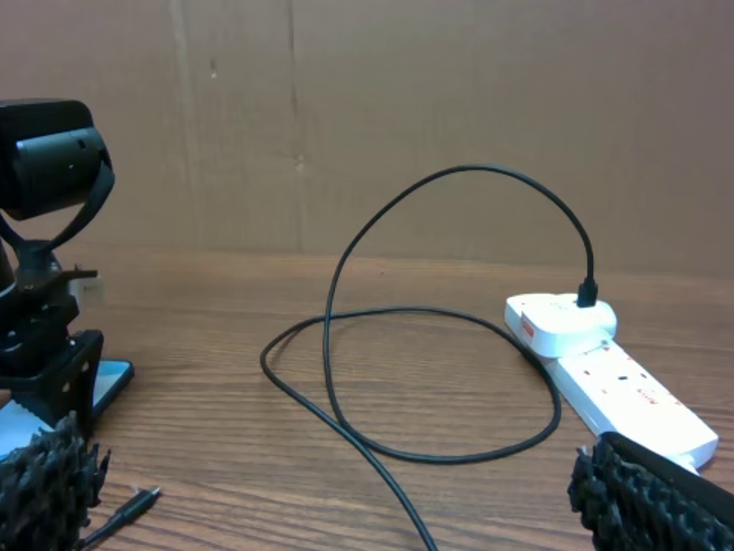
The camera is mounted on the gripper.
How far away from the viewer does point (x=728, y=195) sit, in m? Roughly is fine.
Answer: about 0.55 meters
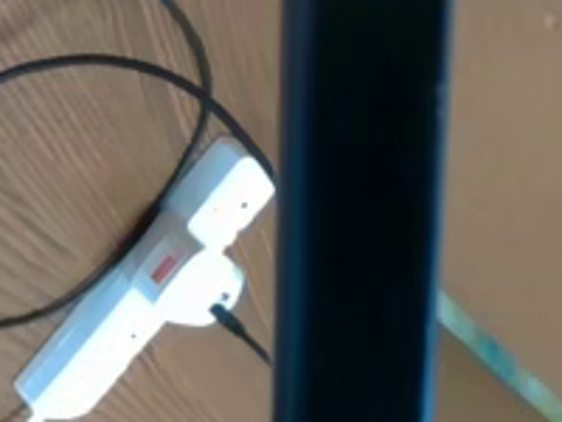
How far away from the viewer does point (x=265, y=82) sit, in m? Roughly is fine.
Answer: about 0.55 meters
